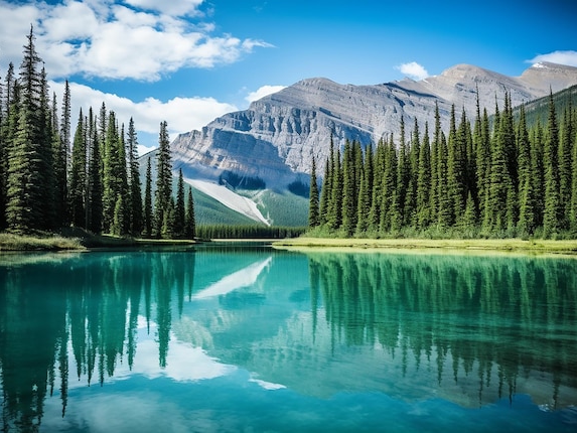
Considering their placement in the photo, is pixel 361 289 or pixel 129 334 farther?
pixel 361 289

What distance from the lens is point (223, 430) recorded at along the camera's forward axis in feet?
26.9

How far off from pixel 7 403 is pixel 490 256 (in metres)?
53.2

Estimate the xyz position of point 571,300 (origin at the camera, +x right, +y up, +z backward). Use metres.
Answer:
(13.08, -3.89, -22.07)

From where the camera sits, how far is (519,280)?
3024 centimetres

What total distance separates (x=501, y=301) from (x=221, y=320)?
13186 millimetres

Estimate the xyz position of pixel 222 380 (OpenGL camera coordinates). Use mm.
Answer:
(-1558, -3833, -11046)

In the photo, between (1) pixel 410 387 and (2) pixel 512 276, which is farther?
(2) pixel 512 276

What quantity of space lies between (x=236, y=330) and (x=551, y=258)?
146ft

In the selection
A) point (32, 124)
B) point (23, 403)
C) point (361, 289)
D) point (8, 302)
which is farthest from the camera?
point (32, 124)

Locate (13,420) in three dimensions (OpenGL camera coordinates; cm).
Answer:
(-486, -360, -827)

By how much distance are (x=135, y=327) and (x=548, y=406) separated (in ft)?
41.6

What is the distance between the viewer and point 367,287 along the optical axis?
1083 inches

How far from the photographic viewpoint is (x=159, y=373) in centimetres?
1152

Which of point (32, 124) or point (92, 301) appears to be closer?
point (92, 301)

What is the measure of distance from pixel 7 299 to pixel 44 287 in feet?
14.4

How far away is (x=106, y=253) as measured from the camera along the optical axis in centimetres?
5659

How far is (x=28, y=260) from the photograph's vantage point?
41105 mm

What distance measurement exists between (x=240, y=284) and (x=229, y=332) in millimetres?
15068

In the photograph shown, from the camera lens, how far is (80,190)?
7882cm

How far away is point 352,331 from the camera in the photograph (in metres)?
15.9

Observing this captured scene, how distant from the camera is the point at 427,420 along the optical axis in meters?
8.68

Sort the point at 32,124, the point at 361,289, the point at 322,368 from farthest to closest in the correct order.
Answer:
the point at 32,124 → the point at 361,289 → the point at 322,368
